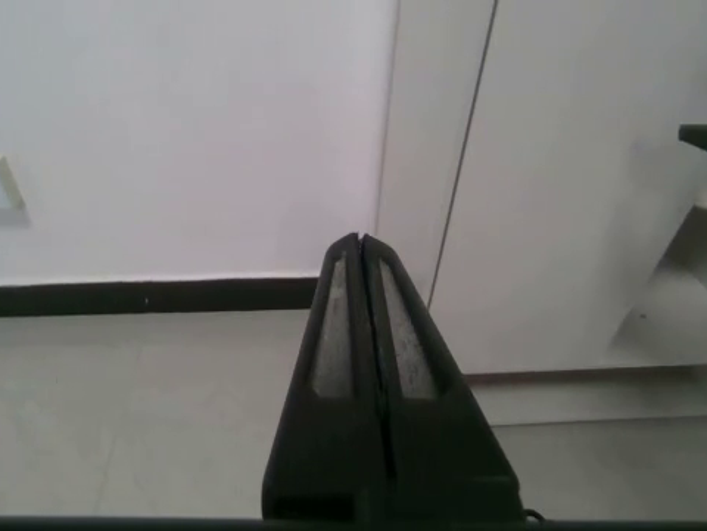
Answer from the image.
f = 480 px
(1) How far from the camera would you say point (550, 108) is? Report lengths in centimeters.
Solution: 40.5
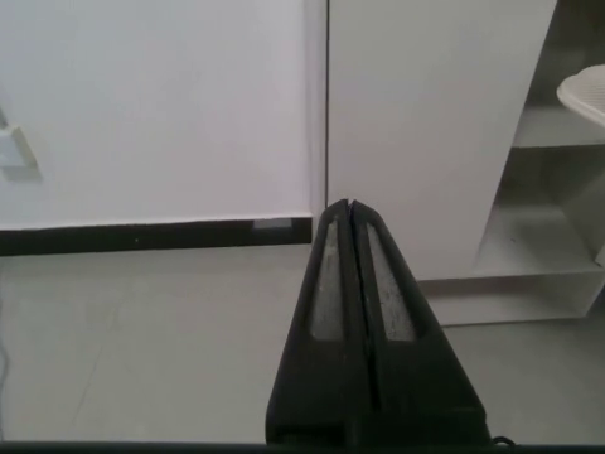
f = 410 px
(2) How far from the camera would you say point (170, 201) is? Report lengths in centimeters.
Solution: 84.8
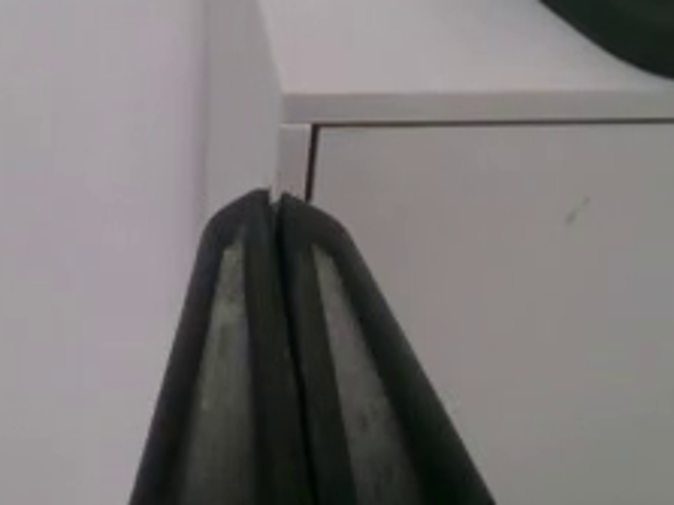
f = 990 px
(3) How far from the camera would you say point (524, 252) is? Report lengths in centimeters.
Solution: 31.7
